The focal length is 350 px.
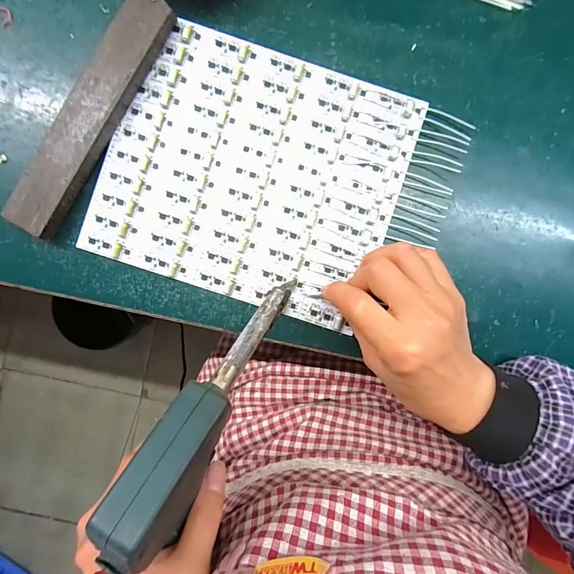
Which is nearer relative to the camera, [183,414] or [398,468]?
[183,414]

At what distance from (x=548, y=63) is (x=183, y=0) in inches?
11.68

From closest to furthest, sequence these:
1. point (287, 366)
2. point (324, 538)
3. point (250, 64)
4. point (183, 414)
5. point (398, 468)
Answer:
point (183, 414) < point (324, 538) < point (250, 64) < point (398, 468) < point (287, 366)

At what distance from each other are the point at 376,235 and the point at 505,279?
0.112 metres

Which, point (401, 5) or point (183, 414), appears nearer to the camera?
point (183, 414)

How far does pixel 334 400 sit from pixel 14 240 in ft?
1.027

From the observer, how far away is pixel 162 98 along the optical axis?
0.917 ft

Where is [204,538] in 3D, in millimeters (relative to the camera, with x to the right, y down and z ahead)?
(-48, 146, 204)

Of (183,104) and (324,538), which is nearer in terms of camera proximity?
(324,538)

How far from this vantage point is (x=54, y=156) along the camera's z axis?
267 millimetres

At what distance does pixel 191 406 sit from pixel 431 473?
0.242 metres

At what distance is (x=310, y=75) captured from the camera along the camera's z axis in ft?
0.921

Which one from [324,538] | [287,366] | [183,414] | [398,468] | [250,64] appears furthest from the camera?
[287,366]

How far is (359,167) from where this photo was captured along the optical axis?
283mm

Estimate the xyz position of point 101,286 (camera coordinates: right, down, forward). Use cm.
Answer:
(-15.2, 0.0, 28.8)

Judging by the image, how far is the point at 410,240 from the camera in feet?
0.934

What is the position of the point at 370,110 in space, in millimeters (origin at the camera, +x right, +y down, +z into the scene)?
(67, -141, 282)

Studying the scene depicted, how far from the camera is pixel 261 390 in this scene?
1.185 feet

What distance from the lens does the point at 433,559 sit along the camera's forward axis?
0.592ft

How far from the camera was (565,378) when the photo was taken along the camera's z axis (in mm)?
265

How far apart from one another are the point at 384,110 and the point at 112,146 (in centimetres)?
22.0

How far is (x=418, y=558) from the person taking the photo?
0.596ft

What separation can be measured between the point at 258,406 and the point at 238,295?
14.5 centimetres
